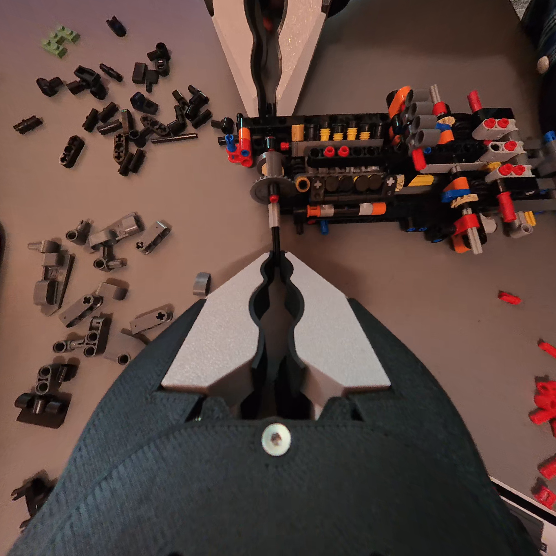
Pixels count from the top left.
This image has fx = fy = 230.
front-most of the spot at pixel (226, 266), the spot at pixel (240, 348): The spot at pixel (240, 348)
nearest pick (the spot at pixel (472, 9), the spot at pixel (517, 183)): The spot at pixel (517, 183)
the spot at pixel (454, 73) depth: 186 millimeters
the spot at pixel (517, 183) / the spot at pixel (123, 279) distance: 237 millimeters
